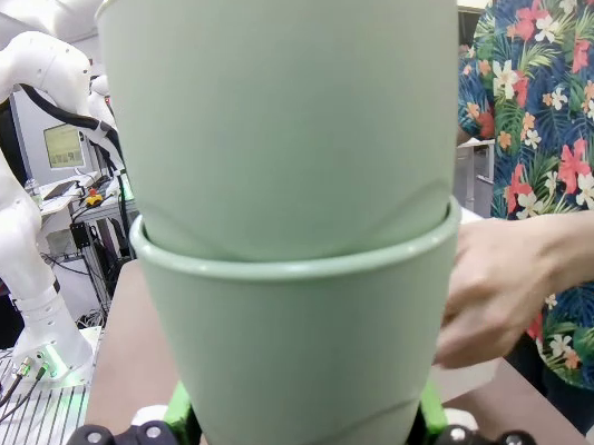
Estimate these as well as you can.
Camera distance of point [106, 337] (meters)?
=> Looks like 0.673 m.
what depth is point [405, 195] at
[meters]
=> Maybe 0.065 m.
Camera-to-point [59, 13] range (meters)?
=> Somewhere near 3.748 m.
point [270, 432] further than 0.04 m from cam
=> yep
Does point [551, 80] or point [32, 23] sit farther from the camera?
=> Point [32, 23] is farther.
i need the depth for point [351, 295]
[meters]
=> Estimated at 0.065 m.
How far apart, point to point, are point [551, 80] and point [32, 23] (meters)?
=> That's roughly 5.133 m.
